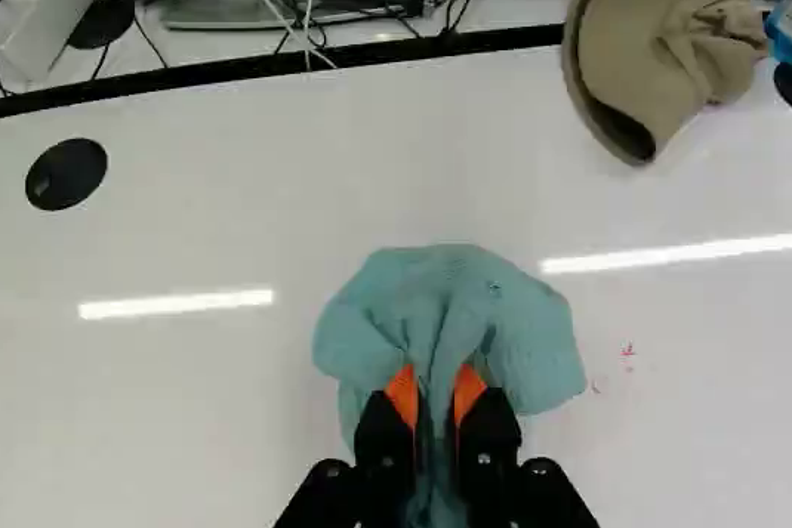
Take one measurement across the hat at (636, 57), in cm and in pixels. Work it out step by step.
Actual span ≈ 20.1 cm
Endpoints: (561, 57), (764, 57)
Apparent span = 764 - 561 = 203 px
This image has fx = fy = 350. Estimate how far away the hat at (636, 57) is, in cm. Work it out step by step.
Distance from the camera = focal length * actual span / apparent span = 350 * 20.1 / 203 = 34.7 cm
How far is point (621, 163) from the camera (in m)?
0.36
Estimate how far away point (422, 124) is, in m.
0.38
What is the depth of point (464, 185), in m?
0.35
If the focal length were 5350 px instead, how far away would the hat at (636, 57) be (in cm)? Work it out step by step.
Distance from the camera = focal length * actual span / apparent span = 5350 * 20.1 / 203 = 529.7 cm
